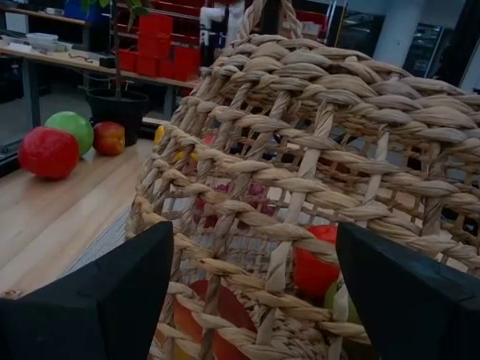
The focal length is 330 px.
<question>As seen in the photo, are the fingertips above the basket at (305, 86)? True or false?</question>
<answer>False</answer>
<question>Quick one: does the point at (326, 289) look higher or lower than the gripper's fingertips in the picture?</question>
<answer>Lower</answer>
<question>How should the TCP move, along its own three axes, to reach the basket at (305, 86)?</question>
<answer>0.027m to the right, 0.046m up and 0.073m forward</answer>
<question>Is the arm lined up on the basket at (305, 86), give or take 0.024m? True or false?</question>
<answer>False</answer>
